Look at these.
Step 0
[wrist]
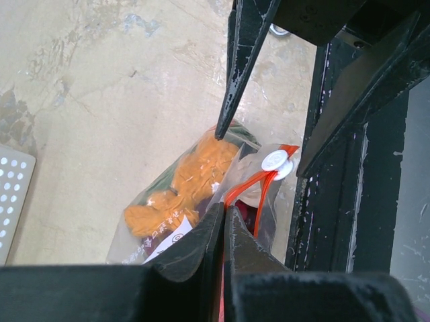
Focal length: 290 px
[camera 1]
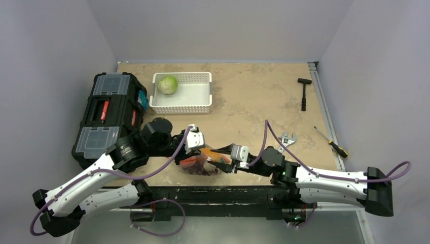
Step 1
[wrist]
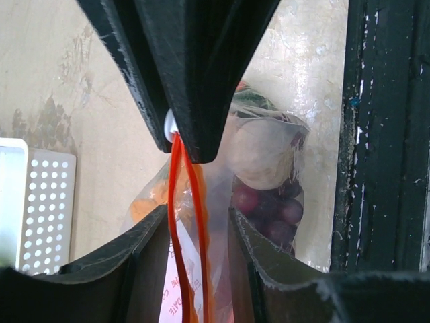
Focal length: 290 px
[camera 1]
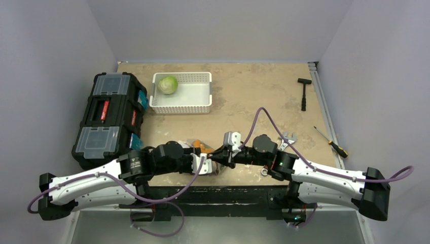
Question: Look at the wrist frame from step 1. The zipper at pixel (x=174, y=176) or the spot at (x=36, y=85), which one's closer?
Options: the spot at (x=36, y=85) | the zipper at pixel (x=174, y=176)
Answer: the zipper at pixel (x=174, y=176)

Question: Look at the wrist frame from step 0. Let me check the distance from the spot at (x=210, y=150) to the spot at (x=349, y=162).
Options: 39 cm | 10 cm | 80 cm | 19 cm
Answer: 19 cm

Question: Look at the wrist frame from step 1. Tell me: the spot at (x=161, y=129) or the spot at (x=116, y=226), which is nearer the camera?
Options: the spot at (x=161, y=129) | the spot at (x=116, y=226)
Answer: the spot at (x=161, y=129)

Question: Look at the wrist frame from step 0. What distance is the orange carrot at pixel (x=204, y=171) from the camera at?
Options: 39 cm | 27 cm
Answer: 27 cm

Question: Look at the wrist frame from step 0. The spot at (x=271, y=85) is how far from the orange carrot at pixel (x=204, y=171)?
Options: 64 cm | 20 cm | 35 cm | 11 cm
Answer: 20 cm

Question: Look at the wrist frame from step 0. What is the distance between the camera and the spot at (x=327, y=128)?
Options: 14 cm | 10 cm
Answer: 14 cm

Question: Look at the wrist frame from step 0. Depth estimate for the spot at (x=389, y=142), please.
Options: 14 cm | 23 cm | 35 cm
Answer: 35 cm

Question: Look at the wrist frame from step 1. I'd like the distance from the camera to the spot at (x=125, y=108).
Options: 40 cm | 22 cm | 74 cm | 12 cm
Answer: 40 cm

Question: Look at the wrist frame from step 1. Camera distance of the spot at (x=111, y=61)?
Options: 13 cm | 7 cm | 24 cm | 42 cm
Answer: 42 cm

